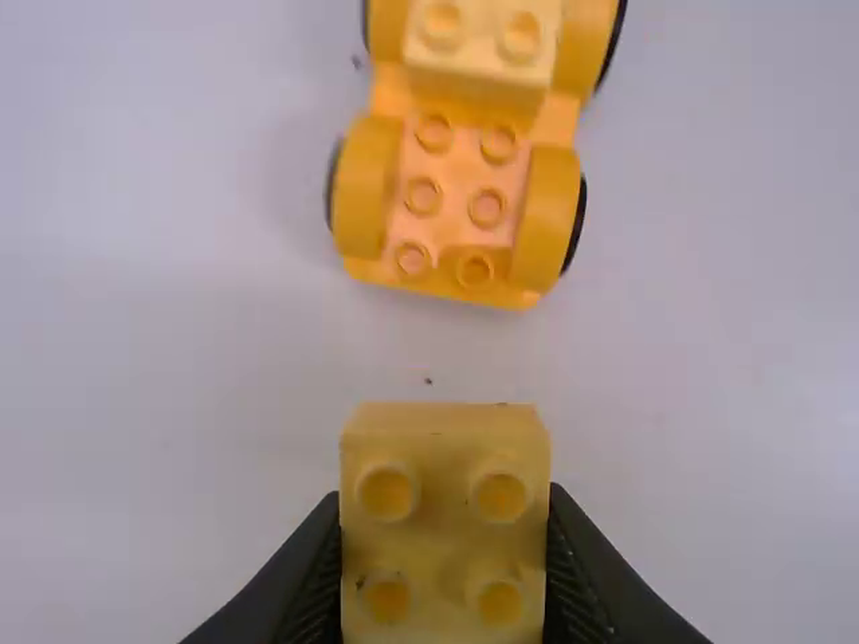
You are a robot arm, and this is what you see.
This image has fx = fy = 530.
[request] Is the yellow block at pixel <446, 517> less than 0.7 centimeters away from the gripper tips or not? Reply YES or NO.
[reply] NO.
